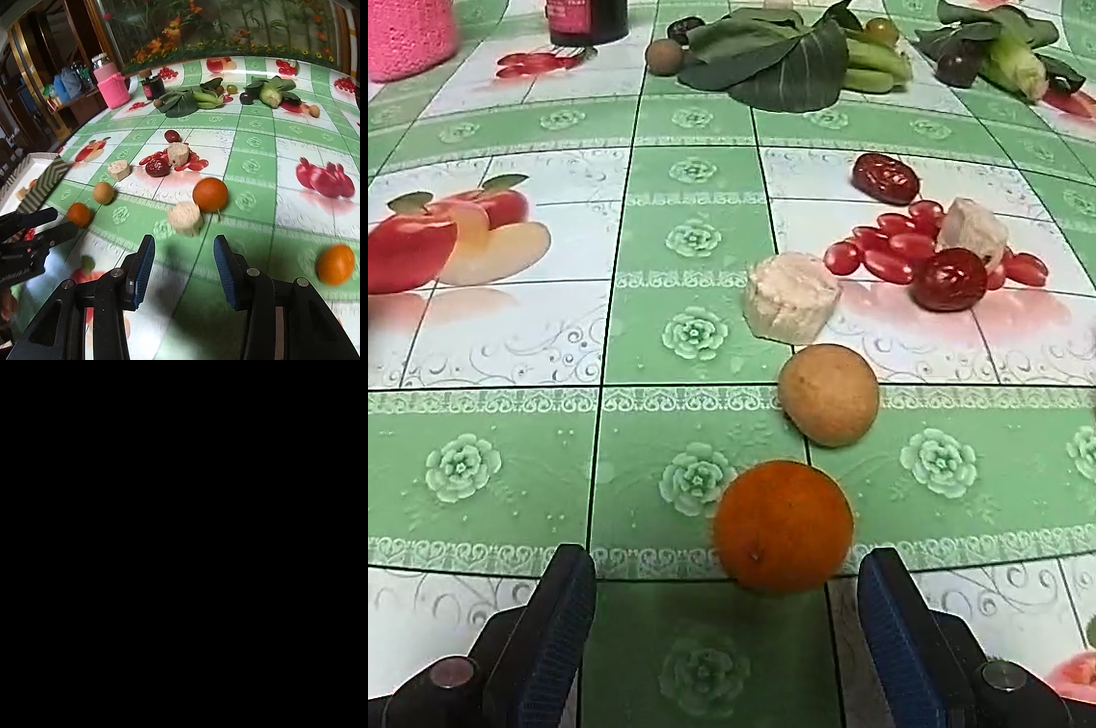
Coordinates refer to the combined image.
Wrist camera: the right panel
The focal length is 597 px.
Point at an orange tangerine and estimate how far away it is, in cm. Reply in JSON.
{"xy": [783, 526], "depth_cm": 12.3}
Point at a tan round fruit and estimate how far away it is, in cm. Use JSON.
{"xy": [829, 396], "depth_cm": 14.9}
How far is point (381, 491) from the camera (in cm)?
15.0
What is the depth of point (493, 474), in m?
0.155
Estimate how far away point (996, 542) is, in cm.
14.7
